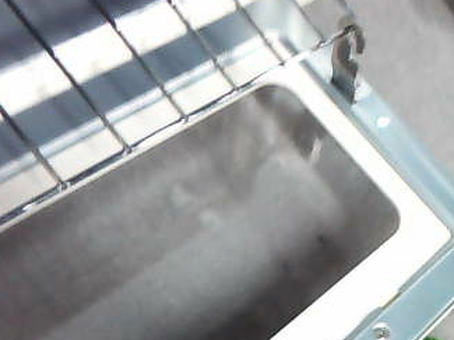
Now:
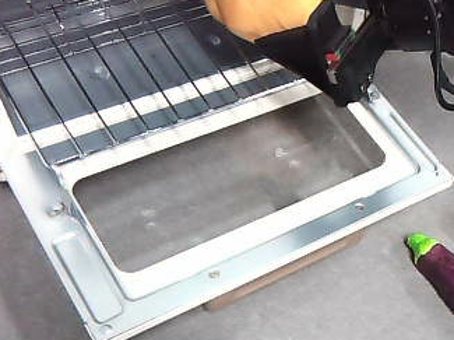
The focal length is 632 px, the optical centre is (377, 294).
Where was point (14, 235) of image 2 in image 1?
out of view
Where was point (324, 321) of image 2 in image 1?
out of view
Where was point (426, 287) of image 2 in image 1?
out of view
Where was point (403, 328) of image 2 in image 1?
out of view
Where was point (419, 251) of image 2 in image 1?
out of view
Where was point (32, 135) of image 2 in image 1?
out of view
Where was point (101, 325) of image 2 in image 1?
out of view
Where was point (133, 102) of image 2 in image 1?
out of view
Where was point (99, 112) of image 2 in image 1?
out of view
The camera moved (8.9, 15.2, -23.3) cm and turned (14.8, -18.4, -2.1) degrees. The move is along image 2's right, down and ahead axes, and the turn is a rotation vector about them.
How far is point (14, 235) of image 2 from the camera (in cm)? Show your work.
In image 1: out of view, so can't triangulate
Depth by eye ≈ 46.3 cm
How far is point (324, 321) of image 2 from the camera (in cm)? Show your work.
In image 1: out of view, so can't triangulate
Depth by eye ≈ 47.3 cm
